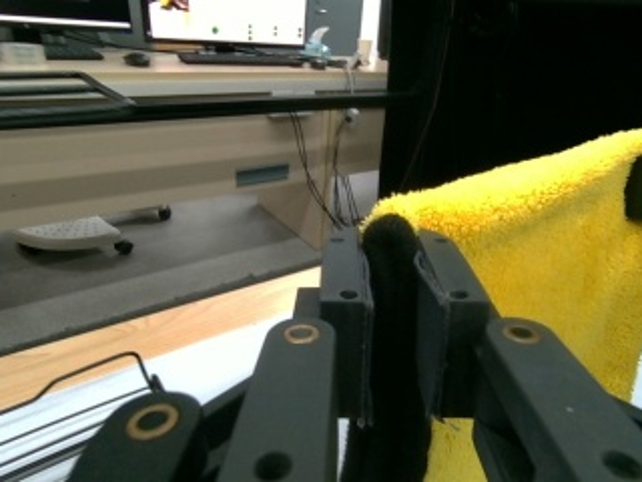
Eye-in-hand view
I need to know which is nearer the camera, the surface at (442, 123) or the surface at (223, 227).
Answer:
The surface at (442, 123)
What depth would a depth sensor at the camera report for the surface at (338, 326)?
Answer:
~3 in
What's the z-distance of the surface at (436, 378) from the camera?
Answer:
~3 in
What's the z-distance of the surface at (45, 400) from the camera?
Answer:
~15 in
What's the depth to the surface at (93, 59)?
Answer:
~53 in
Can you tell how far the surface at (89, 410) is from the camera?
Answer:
~15 in
